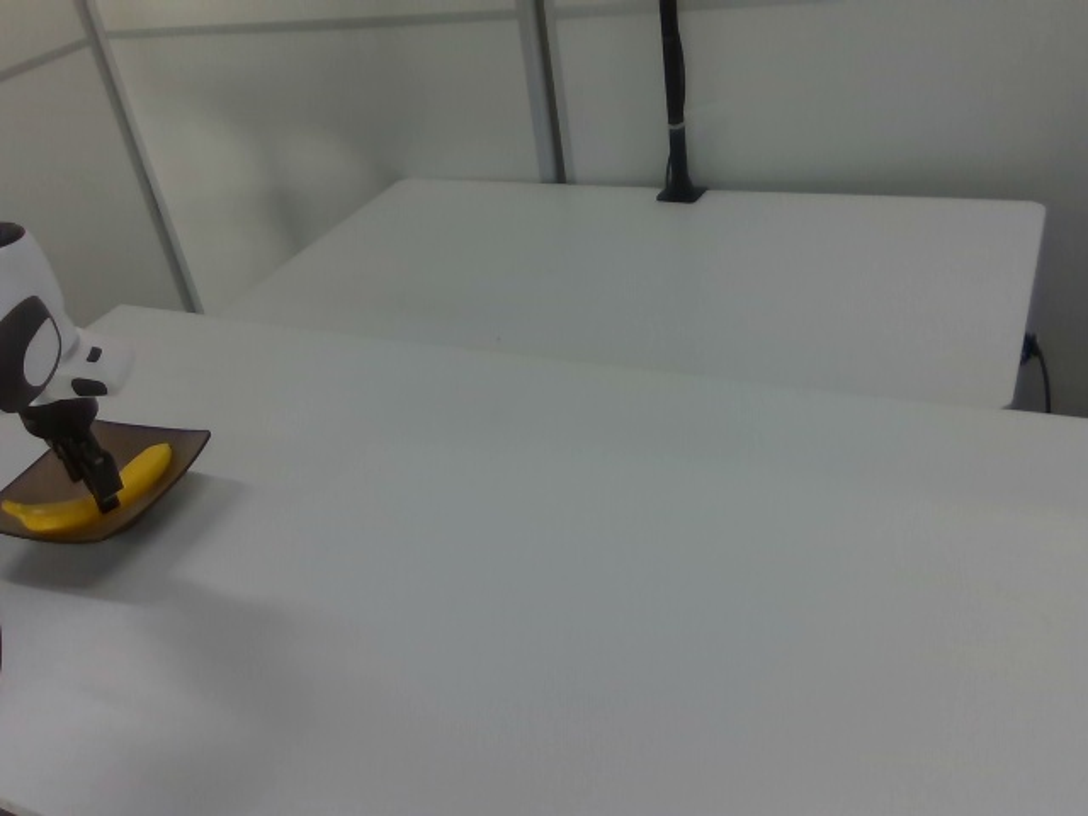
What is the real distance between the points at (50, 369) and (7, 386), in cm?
5.5
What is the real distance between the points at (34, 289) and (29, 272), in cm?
1.7
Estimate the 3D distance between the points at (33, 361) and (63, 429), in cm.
16.2
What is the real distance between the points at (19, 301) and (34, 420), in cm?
16.9
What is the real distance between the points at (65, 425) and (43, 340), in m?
0.15
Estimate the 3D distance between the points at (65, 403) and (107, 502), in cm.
14.9
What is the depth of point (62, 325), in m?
1.01
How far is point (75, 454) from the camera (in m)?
1.09
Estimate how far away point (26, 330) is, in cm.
91.3
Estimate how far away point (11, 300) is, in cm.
91.9
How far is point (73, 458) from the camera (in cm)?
110.9
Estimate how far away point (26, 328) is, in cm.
91.2
